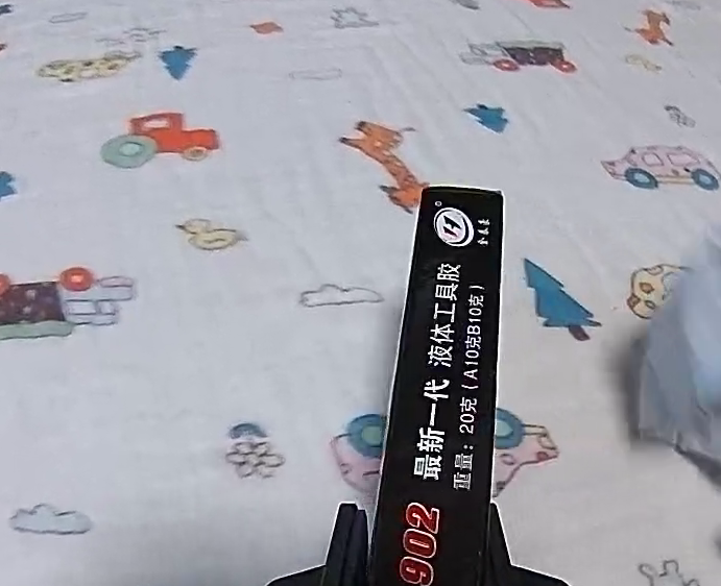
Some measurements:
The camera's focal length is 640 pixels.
**please estimate depth for the spot at pixel (646, 418)
Use inches. Roughly is fine.**
6

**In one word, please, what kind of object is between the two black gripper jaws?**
Box

**what is distance of the black box at (438, 439) to the camera
Use inches. Roughly is fine.**
4

**Quick one: the patterned cloth at (47, 209) nearer the lens than the spot at pixel (712, 20)? Answer yes or no.**
Yes

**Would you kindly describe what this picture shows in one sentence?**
A slim black box with white Chinese text and a red 902 is between the black jaws of a gripper, above a white cloth printed with colourful vehicles, animals, trees and clouds.

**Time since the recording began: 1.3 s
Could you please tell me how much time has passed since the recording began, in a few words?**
1.3 seconds

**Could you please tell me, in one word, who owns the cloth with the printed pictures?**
Unknown

**The spot at pixel (21, 465) vs the spot at pixel (214, 96): is the first one nearer the camera? Answer yes or no.**
Yes

